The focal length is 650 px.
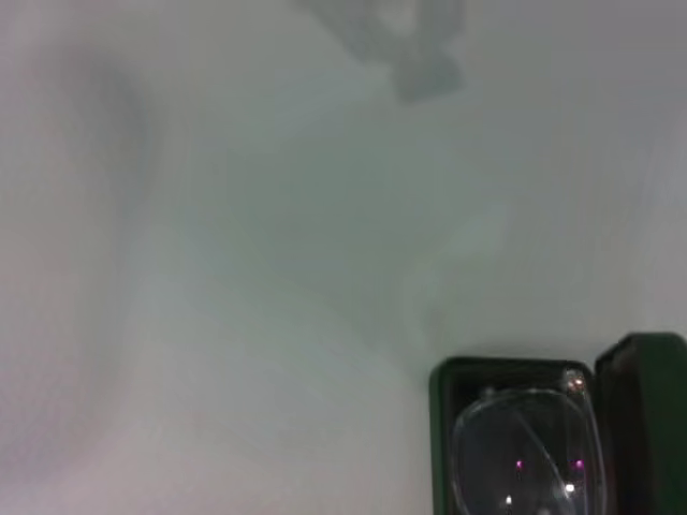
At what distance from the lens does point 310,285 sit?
0.879 feet

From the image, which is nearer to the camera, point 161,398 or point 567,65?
point 161,398

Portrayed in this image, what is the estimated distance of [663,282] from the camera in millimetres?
288

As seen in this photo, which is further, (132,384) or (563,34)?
(563,34)

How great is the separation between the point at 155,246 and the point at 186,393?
0.061m

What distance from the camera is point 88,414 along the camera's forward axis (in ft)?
0.805

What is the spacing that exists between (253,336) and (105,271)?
0.064m

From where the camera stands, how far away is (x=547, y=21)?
0.321m

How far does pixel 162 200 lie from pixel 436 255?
117 mm

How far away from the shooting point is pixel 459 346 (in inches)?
10.56

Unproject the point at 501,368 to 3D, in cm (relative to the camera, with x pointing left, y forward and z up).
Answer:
(-5.8, 25.1, -4.2)

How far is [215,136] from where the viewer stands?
28.1cm

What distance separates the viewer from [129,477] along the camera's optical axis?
0.790 ft

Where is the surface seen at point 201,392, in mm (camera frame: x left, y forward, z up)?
(58, 252, -51)

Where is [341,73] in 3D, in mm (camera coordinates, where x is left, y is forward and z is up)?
(4, 298, 85)

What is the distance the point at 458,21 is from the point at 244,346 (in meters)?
0.184

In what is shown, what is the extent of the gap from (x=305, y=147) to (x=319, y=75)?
3.6cm

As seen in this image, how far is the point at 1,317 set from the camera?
251 millimetres

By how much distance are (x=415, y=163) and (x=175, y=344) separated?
0.421ft

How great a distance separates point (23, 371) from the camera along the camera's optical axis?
247mm
